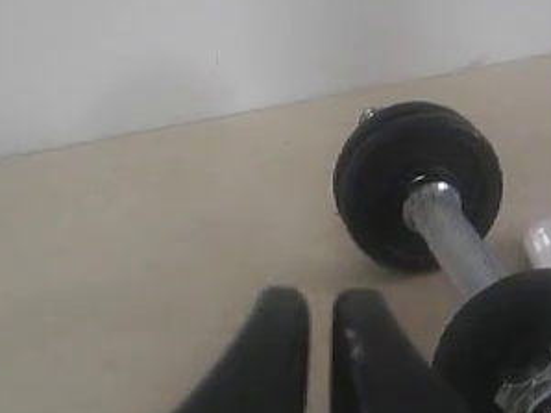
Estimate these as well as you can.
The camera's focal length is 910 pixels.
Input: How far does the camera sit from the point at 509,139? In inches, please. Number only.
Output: 25.5
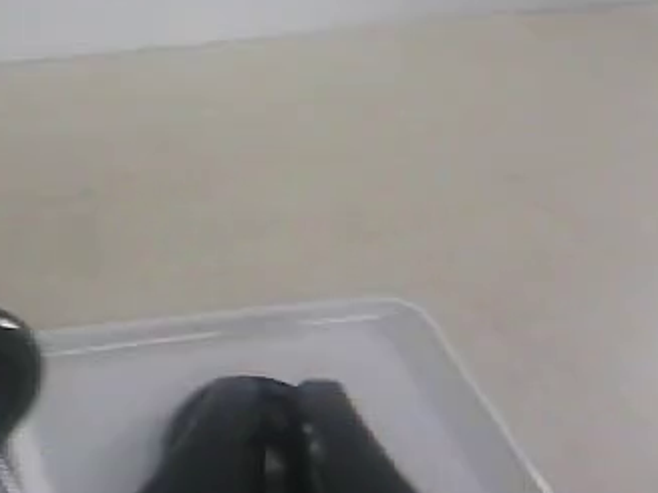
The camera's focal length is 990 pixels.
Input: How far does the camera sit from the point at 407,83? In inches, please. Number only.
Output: 32.9
